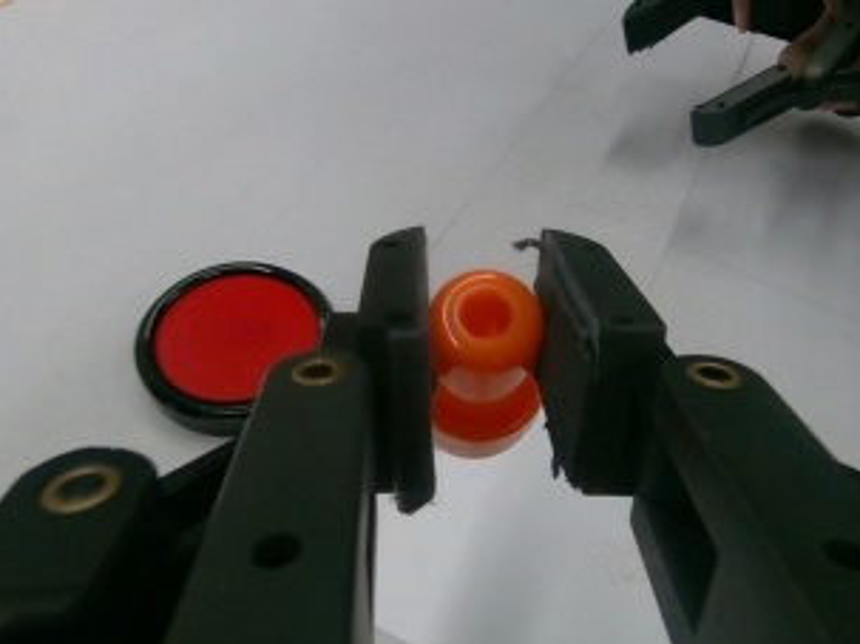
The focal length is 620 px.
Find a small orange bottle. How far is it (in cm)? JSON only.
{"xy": [486, 319], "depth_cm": 10.7}
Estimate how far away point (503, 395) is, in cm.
11.0
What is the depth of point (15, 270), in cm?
23.5
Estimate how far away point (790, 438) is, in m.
0.07
